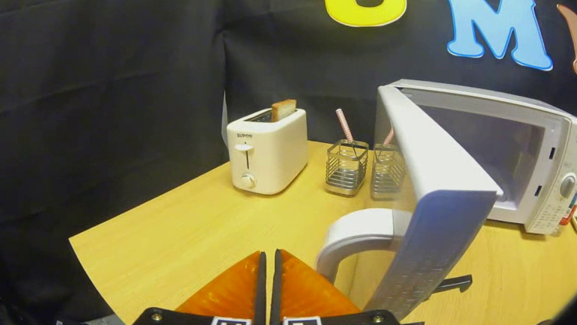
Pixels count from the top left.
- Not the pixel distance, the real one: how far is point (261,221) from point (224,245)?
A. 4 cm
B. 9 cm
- B
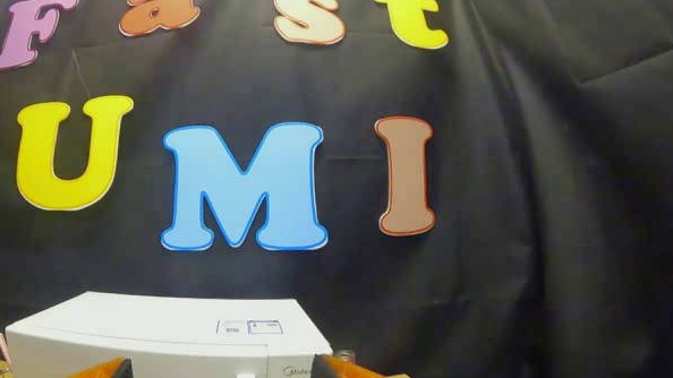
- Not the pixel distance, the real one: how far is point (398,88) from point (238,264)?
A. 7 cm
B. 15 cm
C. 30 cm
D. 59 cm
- D
